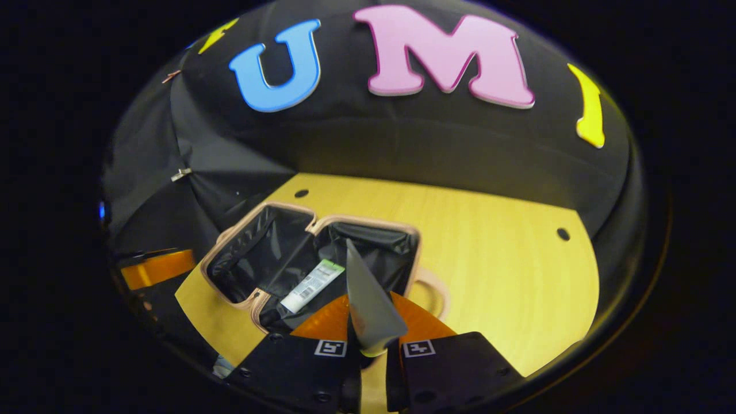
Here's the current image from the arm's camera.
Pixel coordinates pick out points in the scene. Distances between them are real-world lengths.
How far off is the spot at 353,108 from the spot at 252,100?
13.7 inches

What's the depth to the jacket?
not visible

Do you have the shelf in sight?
no

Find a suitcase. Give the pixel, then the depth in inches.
368,223, 15.1 inches

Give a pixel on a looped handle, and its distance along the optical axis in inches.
433,283, 11.0 inches

